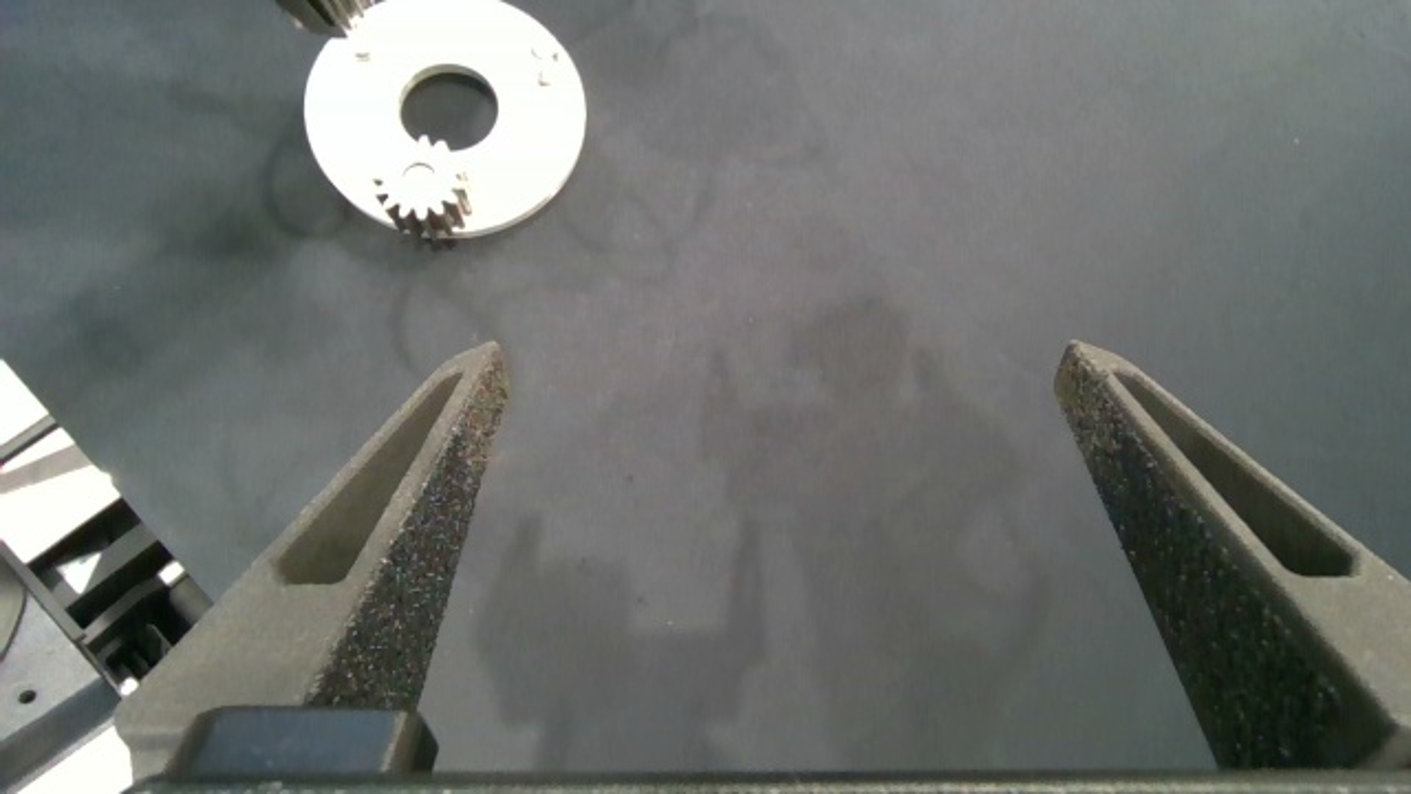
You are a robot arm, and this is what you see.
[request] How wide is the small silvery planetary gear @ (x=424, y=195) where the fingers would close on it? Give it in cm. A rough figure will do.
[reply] roughly 4 centimetres
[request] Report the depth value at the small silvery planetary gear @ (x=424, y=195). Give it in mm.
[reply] Depth: 344 millimetres.
